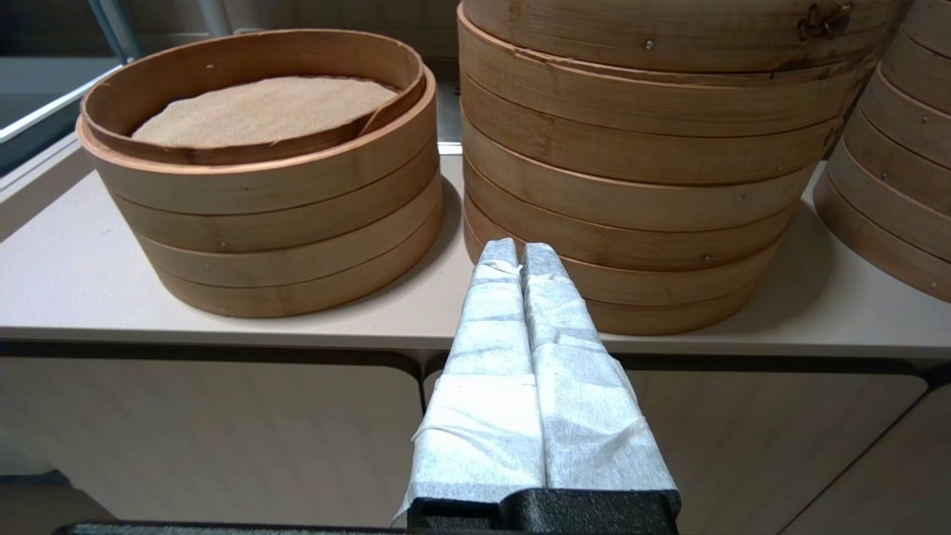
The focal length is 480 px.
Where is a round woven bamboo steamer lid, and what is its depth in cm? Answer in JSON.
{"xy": [728, 36], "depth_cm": 23.0}
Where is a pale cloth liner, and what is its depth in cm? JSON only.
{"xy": [288, 106], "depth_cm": 45.6}
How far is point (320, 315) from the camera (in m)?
0.40
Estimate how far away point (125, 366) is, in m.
0.43
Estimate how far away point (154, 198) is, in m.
0.34
